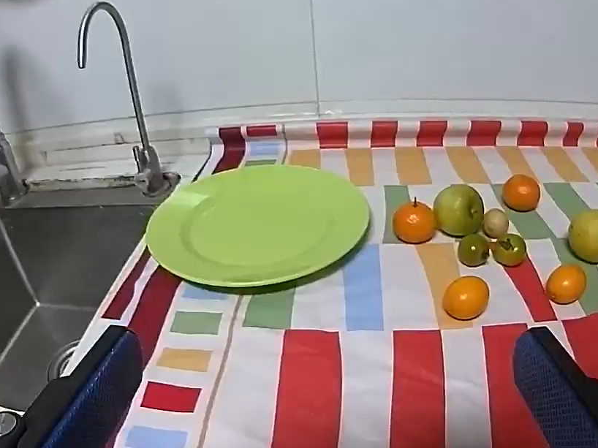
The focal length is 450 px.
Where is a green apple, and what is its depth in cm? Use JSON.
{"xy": [456, 204], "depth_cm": 39.9}
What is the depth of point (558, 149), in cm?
57.9
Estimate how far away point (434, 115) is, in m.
0.592
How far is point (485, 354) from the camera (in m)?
0.292
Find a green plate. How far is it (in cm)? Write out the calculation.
Position in the image: (265, 224)
Opposite edges: (147, 238), (369, 213)
Span in the image = √((369 - 147)² + (238 - 213)²) = 223 px
True span ≈ 21.6 cm
Distance from the camera = focal length · true span / span in the image = 450 · 21.6 / 223 = 43.6 cm
